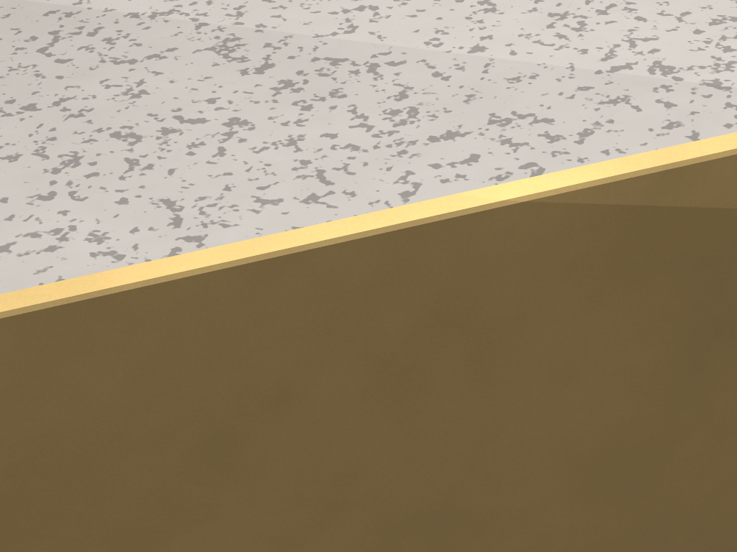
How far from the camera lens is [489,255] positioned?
1.606 ft

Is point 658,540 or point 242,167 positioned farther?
point 242,167

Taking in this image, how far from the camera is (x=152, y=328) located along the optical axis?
468 mm

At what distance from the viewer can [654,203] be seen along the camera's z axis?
0.50 metres

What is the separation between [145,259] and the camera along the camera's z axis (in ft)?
2.92

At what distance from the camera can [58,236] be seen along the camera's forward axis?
916mm

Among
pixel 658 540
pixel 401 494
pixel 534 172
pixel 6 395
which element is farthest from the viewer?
pixel 534 172

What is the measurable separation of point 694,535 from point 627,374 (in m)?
0.08

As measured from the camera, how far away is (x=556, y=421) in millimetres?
540

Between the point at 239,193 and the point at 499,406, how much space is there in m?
0.43

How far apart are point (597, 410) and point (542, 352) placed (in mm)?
33

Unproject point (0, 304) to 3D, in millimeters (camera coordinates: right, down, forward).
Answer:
(-84, 7, 453)

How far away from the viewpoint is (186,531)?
52.0 centimetres

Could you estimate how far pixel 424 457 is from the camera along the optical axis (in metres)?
0.53

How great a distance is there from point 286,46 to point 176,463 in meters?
0.61

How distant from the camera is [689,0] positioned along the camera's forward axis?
43.44 inches

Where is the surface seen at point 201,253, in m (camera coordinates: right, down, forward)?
(-0.039, -0.005, 0.466)

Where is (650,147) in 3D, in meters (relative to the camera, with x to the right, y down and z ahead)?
(0.135, -0.062, 0.950)

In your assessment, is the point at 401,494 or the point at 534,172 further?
the point at 534,172

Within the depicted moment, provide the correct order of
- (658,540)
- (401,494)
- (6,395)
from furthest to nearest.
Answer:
(658,540) → (401,494) → (6,395)

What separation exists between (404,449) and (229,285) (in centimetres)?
8.5

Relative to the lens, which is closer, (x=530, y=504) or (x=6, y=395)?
(x=6, y=395)

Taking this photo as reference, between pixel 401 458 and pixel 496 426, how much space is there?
0.03 metres
